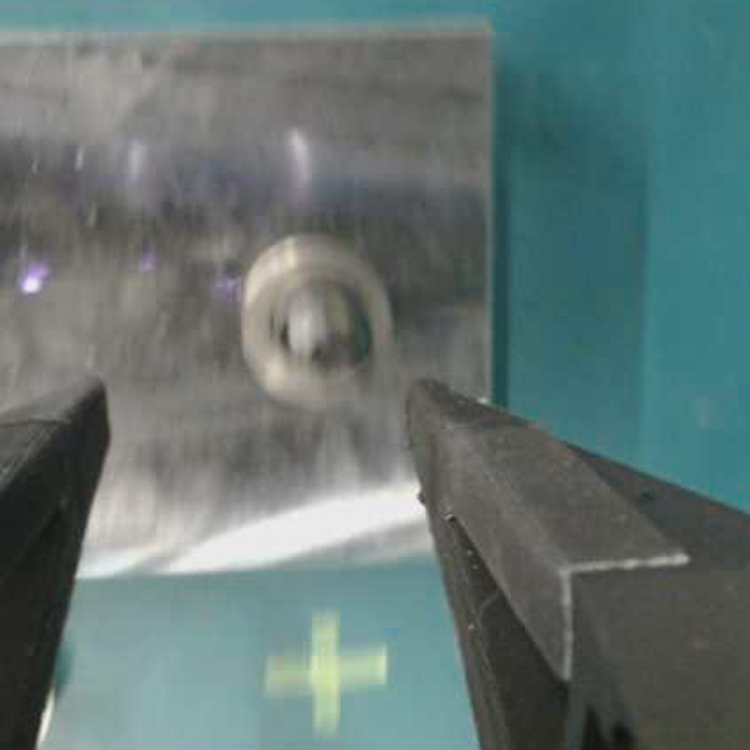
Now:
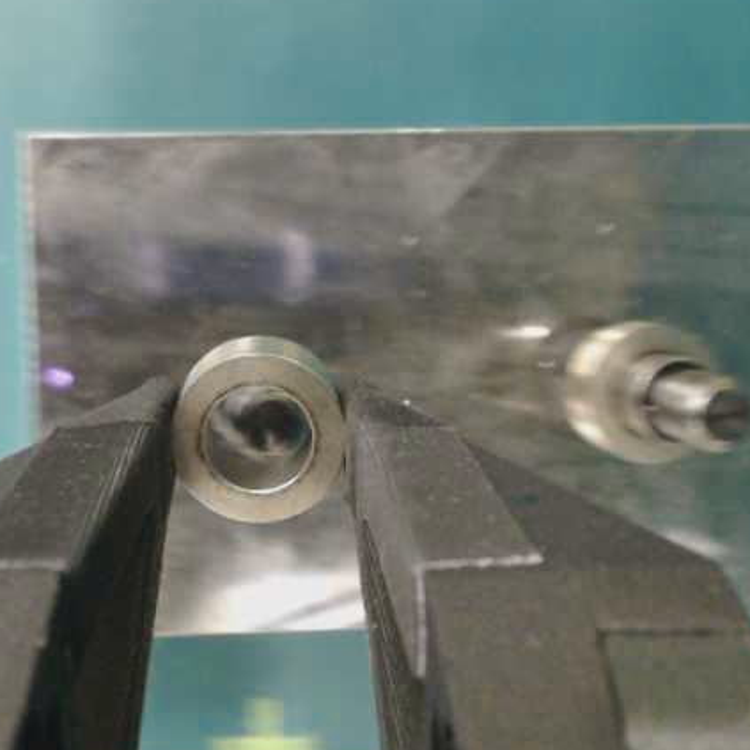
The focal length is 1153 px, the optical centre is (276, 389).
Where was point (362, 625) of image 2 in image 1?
hidden
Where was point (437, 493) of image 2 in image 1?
on the gripper
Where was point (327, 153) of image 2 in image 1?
out of view
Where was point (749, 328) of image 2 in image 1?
[459, 250]
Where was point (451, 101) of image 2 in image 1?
[154, 1]
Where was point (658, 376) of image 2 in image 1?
[294, 307]
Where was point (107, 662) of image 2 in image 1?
on the gripper
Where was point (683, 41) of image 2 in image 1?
out of view
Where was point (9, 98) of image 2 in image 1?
out of view
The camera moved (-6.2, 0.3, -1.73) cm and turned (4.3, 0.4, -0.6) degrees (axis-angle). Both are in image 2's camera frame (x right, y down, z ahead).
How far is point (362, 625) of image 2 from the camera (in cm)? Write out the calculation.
Match in image 1: hidden, so can't triangulate
Depth by eye ≈ 23.2 cm
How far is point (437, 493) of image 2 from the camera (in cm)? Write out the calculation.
Match in image 1: it moves with the camera, so can't triangulate
Depth by eye ≈ 10.7 cm
